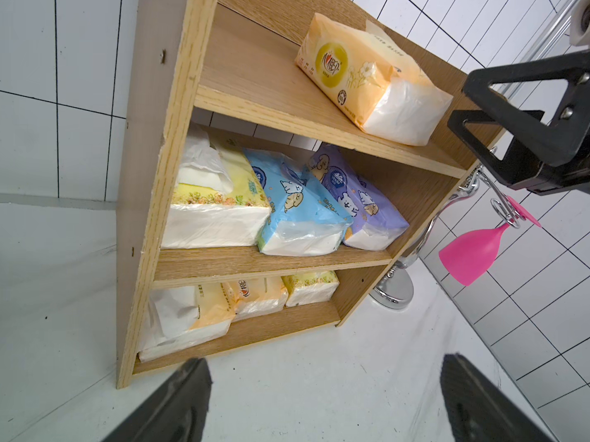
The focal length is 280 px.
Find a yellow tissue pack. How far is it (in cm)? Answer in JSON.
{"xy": [374, 81], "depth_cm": 21.1}
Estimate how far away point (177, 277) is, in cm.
22.5
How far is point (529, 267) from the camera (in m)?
0.669
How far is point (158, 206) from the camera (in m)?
0.172
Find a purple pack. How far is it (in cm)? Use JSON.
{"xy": [380, 224], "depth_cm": 34.3}
